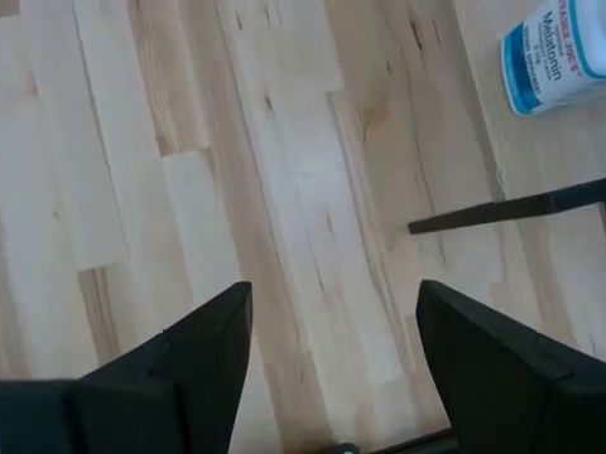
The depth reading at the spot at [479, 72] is 0.235 metres.
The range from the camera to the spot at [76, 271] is 0.334 metres.
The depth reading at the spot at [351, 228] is 0.368 metres.
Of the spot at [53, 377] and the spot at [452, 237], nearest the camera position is the spot at [53, 377].
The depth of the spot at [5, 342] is 0.323 metres.
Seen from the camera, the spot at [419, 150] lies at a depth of 0.382 metres.
